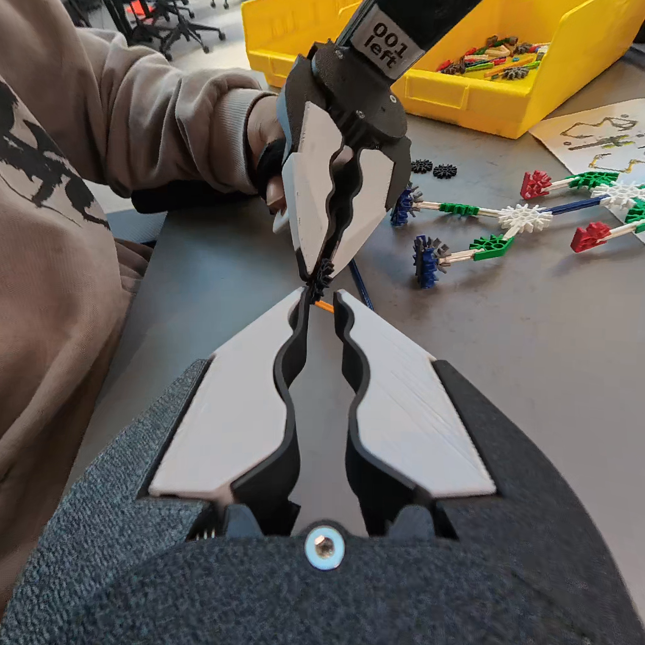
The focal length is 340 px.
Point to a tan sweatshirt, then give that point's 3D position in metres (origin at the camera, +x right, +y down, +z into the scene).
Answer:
[6, 231], at (-0.195, -0.056, 0.212)

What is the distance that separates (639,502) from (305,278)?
0.189 m

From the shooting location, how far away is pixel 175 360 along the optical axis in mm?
252

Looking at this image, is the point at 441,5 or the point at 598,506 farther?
the point at 441,5

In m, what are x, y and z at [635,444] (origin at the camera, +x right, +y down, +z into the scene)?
(0.159, 0.063, 0.172)

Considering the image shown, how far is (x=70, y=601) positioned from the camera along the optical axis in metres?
0.048

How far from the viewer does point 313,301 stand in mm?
169

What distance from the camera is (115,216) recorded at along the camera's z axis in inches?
20.14

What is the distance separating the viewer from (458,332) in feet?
0.756

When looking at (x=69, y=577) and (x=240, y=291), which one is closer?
(x=69, y=577)

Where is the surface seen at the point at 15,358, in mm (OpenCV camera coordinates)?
(-182, 22, 203)

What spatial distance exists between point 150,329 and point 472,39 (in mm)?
608

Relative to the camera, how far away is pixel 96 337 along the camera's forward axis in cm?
24.6

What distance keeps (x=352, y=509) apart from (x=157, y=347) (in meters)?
0.185

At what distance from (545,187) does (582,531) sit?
320mm

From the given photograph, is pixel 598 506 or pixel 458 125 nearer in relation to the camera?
pixel 598 506

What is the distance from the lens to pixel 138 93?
31.8 cm

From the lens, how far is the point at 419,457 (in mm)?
69
